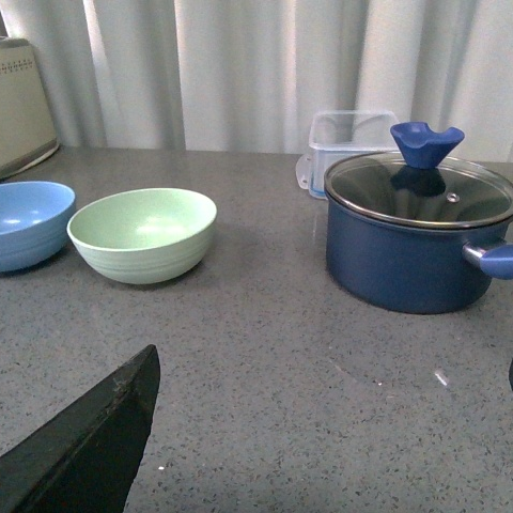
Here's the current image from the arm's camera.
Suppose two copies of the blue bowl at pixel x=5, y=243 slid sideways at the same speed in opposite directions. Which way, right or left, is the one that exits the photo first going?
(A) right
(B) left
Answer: (B)
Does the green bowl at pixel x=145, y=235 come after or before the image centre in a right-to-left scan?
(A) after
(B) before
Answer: (A)
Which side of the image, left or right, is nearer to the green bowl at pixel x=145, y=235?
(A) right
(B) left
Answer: (B)
